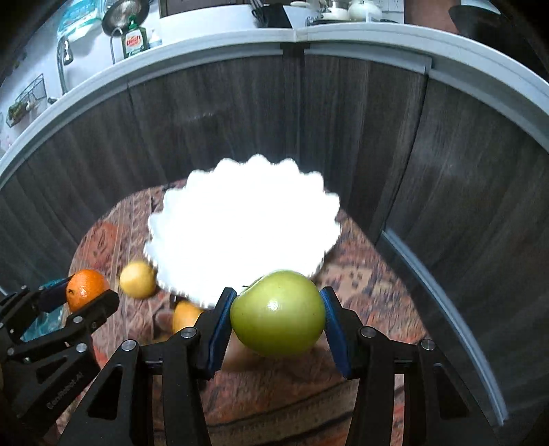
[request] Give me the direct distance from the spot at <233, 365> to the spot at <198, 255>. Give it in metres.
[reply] approx 0.182 metres
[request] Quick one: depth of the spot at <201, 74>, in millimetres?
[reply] 375 millimetres.
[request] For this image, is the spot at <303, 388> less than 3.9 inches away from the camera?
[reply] no
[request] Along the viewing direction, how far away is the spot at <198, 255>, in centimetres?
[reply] Its depth is about 31.1 centimetres.
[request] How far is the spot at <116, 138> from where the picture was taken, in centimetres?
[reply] I'd say 38.0 centimetres.
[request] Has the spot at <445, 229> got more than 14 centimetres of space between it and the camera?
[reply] yes
